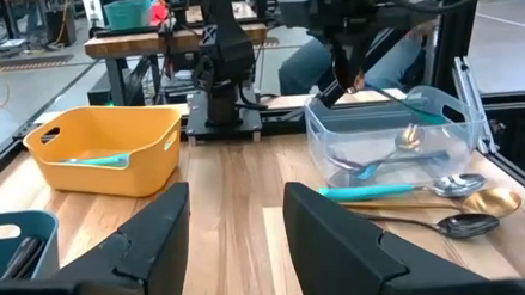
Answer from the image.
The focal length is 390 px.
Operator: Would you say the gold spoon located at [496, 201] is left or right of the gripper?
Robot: Right, no doubt.
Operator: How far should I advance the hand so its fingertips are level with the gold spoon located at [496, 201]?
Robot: Still 267 millimeters.
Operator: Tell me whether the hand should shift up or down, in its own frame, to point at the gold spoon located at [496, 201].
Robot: It's down.
